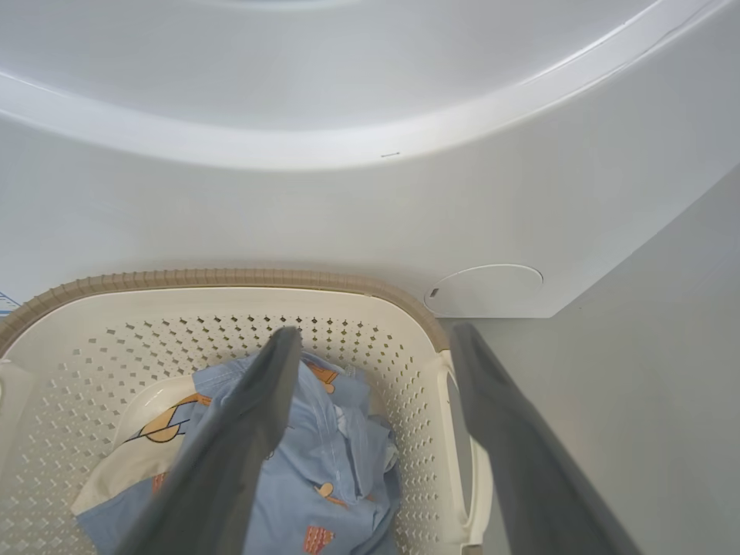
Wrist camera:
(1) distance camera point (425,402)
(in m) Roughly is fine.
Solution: 0.26 m
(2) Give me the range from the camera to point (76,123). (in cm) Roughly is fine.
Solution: 18 cm
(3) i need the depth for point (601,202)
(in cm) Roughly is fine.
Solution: 23 cm
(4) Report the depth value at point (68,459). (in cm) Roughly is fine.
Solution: 26 cm
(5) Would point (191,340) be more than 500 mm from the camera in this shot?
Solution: no
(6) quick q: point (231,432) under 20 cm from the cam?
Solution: yes
